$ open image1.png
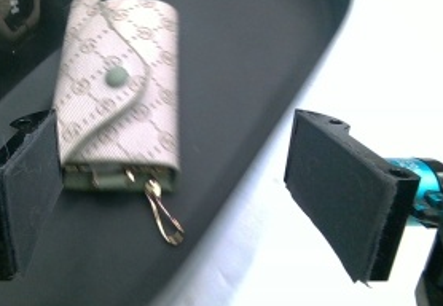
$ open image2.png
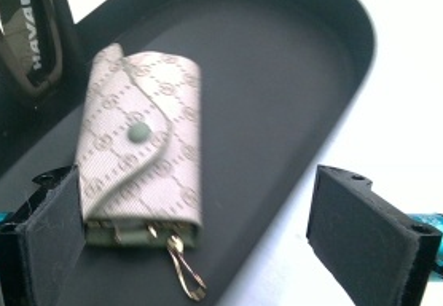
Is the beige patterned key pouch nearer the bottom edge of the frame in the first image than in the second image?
no
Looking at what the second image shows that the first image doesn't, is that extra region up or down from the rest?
up
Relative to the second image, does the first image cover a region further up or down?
down
